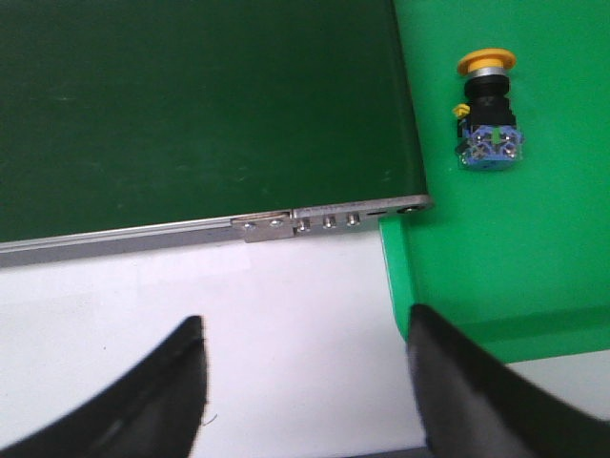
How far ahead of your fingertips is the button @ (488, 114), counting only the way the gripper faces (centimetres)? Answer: 22.8
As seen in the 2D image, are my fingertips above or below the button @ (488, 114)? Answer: below
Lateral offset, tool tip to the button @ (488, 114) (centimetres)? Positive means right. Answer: +12.2
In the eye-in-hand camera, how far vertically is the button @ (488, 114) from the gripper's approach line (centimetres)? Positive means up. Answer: +2.4
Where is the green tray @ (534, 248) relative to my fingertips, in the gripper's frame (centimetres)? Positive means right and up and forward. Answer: (+15.7, -6.5, +20.5)
